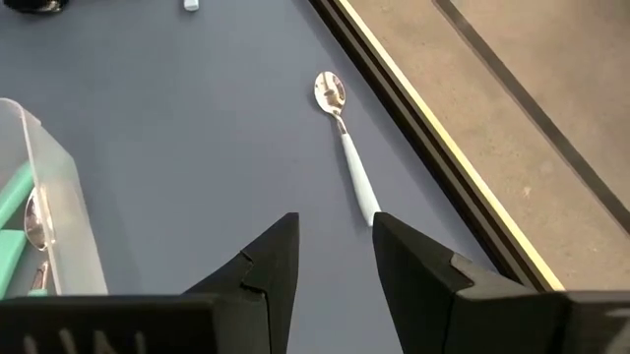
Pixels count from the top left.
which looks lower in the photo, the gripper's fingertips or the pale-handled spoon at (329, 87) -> The gripper's fingertips.
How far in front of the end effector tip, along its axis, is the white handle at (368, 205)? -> About 0.155 m.
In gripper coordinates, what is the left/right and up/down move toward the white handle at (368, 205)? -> Right: 0.037 m, then down: 0.065 m.
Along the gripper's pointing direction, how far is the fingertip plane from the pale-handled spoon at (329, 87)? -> About 0.233 m.
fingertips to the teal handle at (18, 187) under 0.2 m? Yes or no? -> No.
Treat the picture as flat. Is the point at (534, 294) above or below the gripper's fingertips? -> Below.
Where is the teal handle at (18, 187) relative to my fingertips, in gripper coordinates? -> Left: 0.240 m, then down: 0.039 m, then forward: 0.131 m.
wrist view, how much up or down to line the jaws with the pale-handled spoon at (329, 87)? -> Up: 0.027 m.
